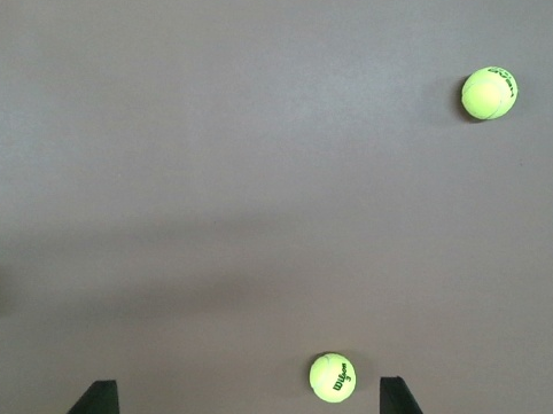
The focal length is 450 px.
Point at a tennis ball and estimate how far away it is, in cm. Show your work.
Position in the image: (489, 90)
Edges: (478, 71), (500, 116)
Span in the image = sqrt((500 - 478)^2 + (116 - 71)^2) = 50 px
Real span ≈ 6.4 cm
Depth = focal length * real span / span in the image = 450 * 6.4 / 50 = 57.6 cm
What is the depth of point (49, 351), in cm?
70.1
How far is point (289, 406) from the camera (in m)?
0.710
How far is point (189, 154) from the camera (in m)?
0.643
